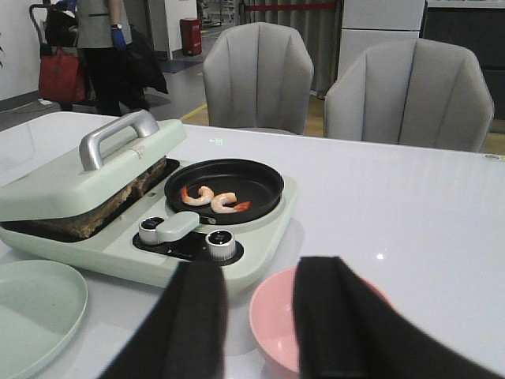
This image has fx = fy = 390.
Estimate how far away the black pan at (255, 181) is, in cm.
53.1
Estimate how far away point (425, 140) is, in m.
1.24
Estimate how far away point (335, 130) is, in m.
1.27
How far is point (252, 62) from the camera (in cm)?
178.7
